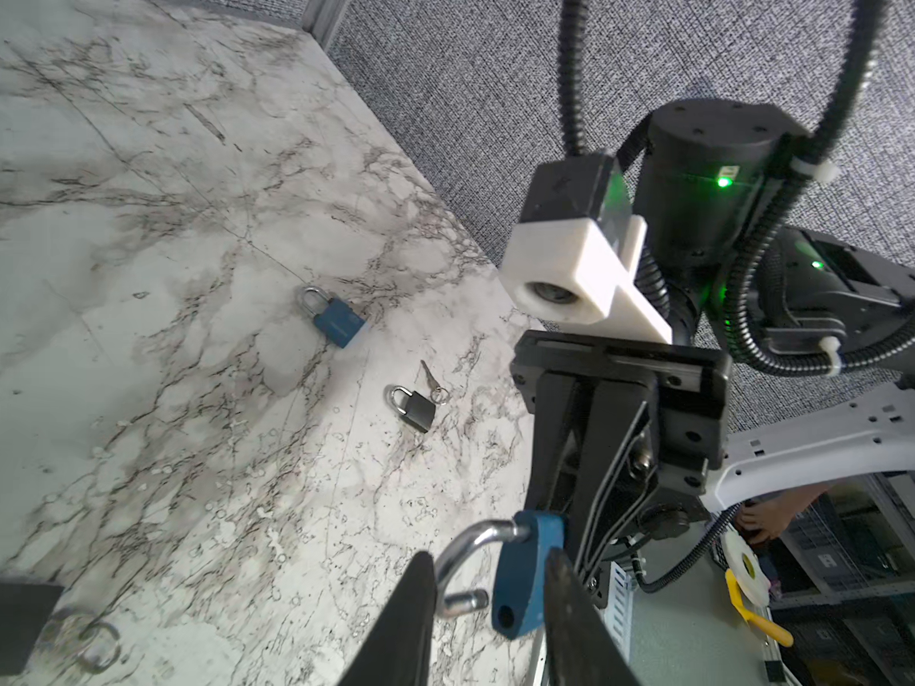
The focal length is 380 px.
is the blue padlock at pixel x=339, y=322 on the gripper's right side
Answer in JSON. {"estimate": false}
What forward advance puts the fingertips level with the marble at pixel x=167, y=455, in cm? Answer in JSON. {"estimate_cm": 12.8}
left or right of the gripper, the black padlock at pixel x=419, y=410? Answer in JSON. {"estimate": "left"}
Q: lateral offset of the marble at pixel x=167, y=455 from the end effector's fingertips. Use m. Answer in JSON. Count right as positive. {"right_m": -0.198}
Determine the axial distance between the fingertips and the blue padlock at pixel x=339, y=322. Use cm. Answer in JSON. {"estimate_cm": 27.2}
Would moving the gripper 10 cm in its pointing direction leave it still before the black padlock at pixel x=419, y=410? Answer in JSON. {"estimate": true}
